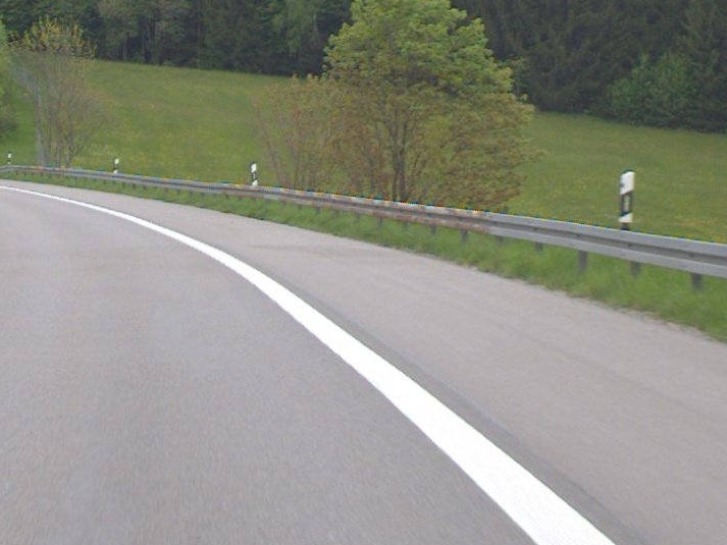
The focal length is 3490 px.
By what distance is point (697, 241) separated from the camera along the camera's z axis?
3540 cm

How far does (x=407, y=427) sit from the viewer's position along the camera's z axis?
19.6m

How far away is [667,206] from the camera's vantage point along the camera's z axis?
38196 mm

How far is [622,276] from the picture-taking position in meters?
38.6

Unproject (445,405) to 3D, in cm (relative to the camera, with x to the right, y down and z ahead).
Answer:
(49, 79, 2095)

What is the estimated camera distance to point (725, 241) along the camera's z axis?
33364 mm

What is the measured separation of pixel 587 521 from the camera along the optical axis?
47.7 ft

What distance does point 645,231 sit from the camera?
38.7m

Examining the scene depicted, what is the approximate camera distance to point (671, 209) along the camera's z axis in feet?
125

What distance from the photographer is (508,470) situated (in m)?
16.8
